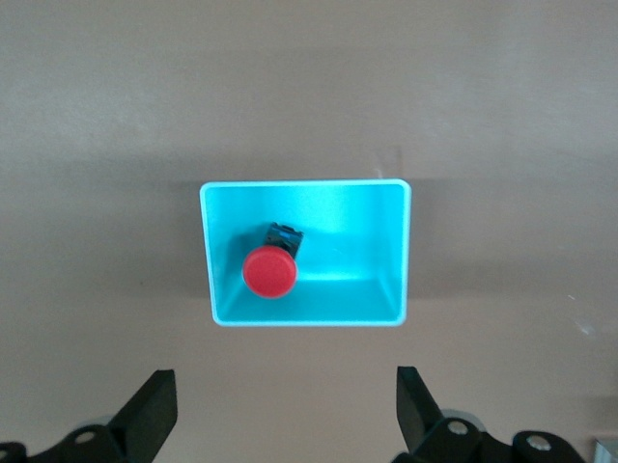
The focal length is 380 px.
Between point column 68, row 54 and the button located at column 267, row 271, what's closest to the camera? button located at column 267, row 271
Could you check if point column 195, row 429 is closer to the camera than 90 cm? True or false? true
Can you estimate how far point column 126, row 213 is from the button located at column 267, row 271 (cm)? 16.4
